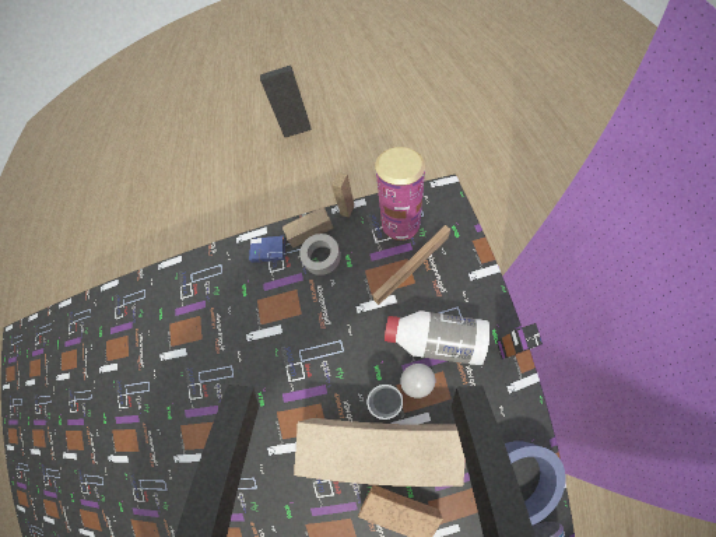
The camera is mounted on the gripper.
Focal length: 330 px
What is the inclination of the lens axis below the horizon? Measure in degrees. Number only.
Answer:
67
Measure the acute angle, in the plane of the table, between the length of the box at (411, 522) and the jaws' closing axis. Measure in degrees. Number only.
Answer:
25
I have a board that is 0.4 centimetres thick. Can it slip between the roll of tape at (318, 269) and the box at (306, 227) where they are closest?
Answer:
Yes.
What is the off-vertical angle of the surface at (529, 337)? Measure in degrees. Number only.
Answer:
89
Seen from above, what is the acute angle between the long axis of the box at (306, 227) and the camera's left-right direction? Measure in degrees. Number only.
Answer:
26
